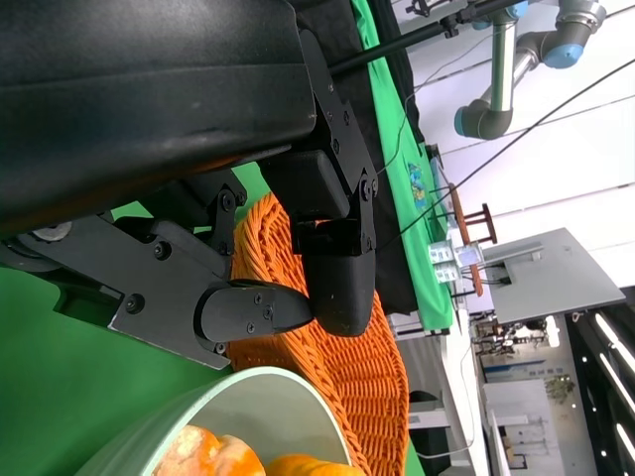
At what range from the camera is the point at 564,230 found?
1.494m

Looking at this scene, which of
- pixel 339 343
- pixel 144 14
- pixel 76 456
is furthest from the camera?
pixel 339 343

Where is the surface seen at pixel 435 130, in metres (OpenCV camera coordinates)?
(0.548, -0.535, 1.909)

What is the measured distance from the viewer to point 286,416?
239 mm

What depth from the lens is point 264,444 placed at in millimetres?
247

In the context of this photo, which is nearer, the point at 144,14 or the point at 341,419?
the point at 144,14

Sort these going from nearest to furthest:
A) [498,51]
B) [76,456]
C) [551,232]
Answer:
[76,456], [498,51], [551,232]

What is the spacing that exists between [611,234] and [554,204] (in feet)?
1.031

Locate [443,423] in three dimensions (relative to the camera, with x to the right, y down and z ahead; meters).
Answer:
(0.361, 0.561, 1.168)

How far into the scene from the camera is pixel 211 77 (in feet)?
0.228

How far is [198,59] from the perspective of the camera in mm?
67

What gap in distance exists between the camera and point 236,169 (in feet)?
1.269

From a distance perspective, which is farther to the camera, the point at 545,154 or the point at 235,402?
the point at 545,154

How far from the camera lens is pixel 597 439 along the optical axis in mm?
4857

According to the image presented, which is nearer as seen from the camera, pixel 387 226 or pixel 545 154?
pixel 387 226

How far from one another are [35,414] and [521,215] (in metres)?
2.163

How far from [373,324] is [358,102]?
55.3 centimetres

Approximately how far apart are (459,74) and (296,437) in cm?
184.5

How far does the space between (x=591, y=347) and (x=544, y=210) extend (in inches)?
150.37

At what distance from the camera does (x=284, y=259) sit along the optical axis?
406 millimetres

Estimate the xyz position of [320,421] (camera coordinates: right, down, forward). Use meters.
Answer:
(-0.002, 0.114, 0.240)

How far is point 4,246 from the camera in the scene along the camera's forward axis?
6.6cm

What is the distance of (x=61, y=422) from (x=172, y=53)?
0.202 meters
